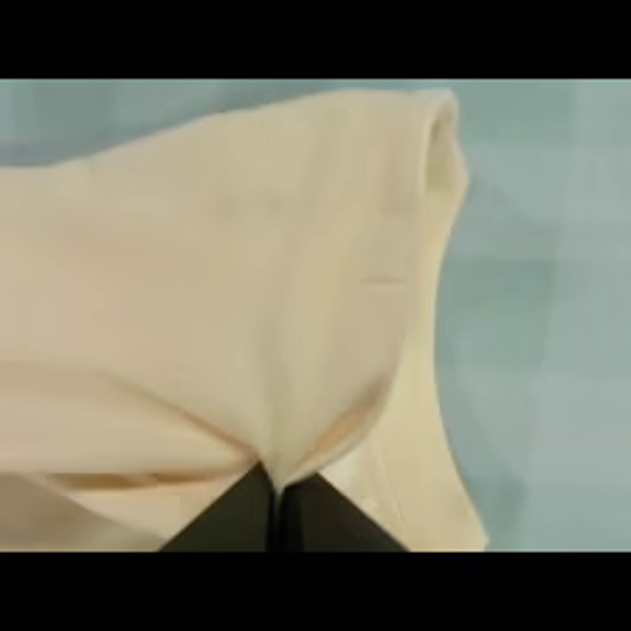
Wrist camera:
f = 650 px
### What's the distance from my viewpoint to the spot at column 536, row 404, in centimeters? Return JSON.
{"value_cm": 21.5}

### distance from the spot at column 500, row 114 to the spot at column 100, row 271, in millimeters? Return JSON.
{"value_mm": 143}

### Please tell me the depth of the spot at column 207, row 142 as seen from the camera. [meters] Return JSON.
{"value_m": 0.222}

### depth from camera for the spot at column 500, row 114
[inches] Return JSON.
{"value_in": 8.2}

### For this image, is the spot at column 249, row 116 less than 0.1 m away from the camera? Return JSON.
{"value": false}

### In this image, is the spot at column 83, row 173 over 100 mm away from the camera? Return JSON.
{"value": true}

